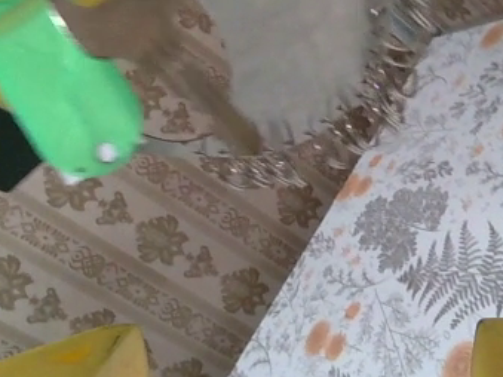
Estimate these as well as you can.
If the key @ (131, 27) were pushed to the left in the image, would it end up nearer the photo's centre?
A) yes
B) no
B
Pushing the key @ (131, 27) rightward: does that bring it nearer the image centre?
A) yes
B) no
A
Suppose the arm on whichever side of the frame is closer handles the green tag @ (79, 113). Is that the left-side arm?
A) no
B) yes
B
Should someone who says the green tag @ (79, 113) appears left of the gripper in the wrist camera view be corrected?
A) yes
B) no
B
